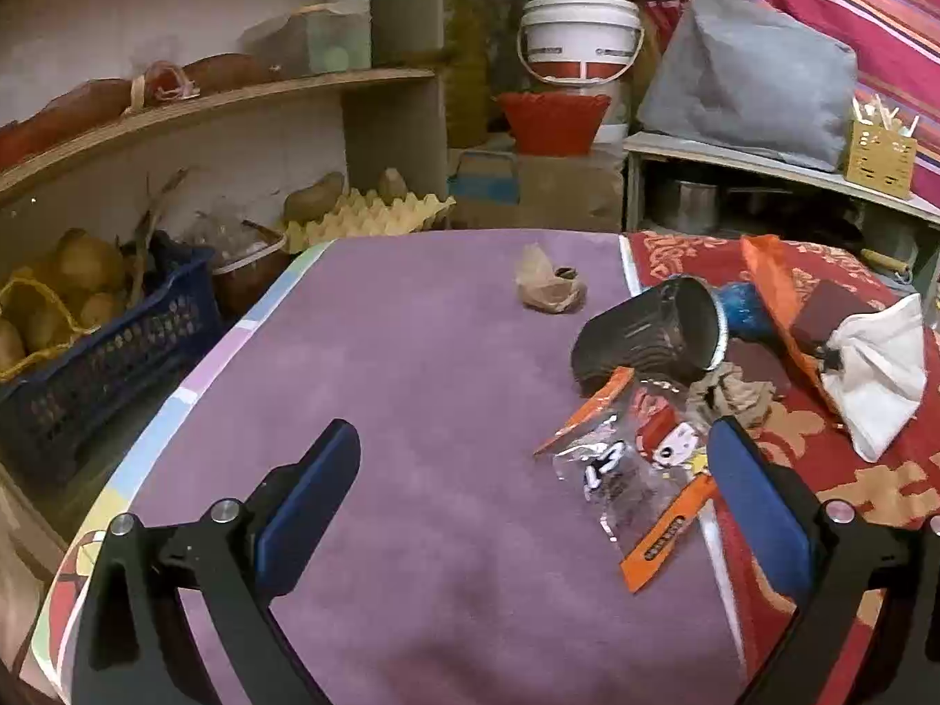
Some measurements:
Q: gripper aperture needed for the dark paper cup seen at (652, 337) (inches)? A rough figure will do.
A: 2
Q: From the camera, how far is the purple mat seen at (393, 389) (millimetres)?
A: 267
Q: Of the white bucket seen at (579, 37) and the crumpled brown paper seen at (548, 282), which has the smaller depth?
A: crumpled brown paper
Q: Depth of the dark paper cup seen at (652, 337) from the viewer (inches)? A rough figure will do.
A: 9
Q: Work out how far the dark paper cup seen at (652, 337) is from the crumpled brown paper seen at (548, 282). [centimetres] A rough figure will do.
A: 13
